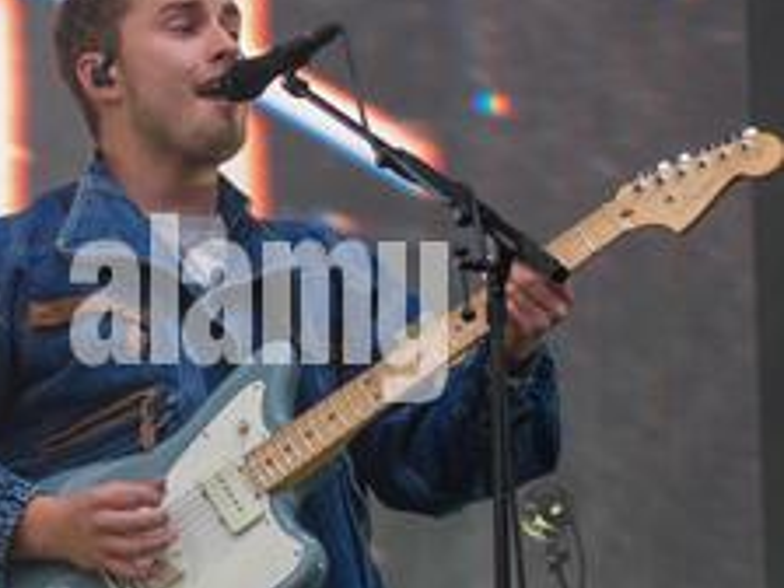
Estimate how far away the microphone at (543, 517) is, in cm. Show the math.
Opposite edges: (545, 480), (545, 546)
Real span parallel to the image plane ≈ 11.6 cm
Span in the image = 546 - 480 = 66 px
Focal length ≈ 5700 px
Distance = focal length * real span / span in the image = 5700 * 11.6 / 66 = 1001.8 cm
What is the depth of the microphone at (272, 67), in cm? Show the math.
Opposite edges: (214, 98), (336, 22)
Real span parallel to the image plane ≈ 17.0 cm
Span in the image = sqrt((336 - 214)^2 + (98 - 22)^2) = 144 px
Distance = focal length * real span / span in the image = 5700 * 17.0 / 144 = 672.9 cm
